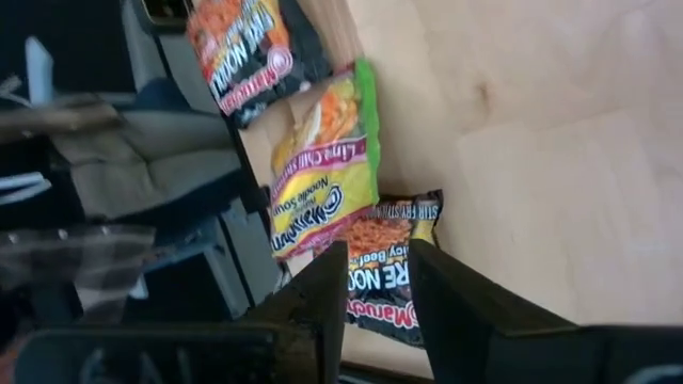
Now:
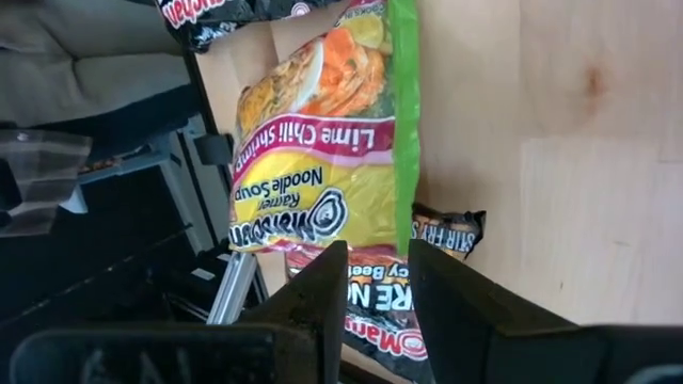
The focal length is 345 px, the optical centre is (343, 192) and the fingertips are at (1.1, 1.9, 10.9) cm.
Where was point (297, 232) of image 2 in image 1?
[315, 219]
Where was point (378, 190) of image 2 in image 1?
[360, 176]
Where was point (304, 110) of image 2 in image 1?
[313, 143]
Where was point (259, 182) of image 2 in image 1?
[289, 199]
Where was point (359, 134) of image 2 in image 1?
[346, 149]
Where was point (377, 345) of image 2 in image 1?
[393, 322]
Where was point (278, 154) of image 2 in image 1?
[299, 176]
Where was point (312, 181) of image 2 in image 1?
[321, 186]
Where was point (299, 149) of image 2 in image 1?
[311, 169]
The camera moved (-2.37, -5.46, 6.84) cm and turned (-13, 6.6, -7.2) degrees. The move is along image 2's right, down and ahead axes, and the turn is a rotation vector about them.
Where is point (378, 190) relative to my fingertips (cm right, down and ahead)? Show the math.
Same point in image 1: (360, 176)
Lens distortion: small
Corrected for the turn = (360, 176) rotated by (13, -6.6, 7.2) degrees = (327, 95)
Disparity in y = 95 - 190 = -95 px
Pixels from centre = 95 - 192 = -97 px
Depth = (focal length * move down - pixels from centre * move ahead) / disparity = (345 * (-5.46) - (-97) * 6.84) / (-95) = (-1883.7 - (-663.48)) / (-95) = -1220.22 / (-95) = 12.8 cm
Right of the camera = (x - centre x) * depth / focal length = (378 - 343) * 12.8 / 345 = 1.3 cm
Down from the camera = (y - centre y) * depth / focal length = (190 - 192) * 12.8 / 345 = -0.1 cm
Offset = (right, down, depth) - fingertips = (1.3, -0.1, 12.8) - (1.1, 1.9, 10.9) = (0.2, -2.0, 1.9) cm
Between the fingers? no
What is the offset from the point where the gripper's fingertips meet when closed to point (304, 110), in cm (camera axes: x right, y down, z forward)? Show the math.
Same point in image 1: (313, 143)
Lens distortion: small
Corrected for the turn = (313, 143) rotated by (13, -6.6, 7.2) degrees = (281, 51)
Disparity in y = 51 - 110 = -59 px
Pixels from centre = 51 - 192 = -141 px
Depth = (focal length * move down - pixels from centre * move ahead) / disparity = (345 * (-5.46) - (-141) * 6.84) / (-59) = (-1883.7 - (-964.44)) / (-59) = -919.26 / (-59) = 15.6 cm
Right of the camera = (x - centre x) * depth / focal length = (304 - 343) * 15.6 / 345 = -1.8 cm
Down from the camera = (y - centre y) * depth / focal length = (110 - 192) * 15.6 / 345 = -3.7 cm
Offset = (right, down, depth) - fingertips = (-1.8, -3.7, 15.6) - (1.1, 1.9, 10.9) = (-2.9, -5.6, 4.7) cm
Between the fingers? no
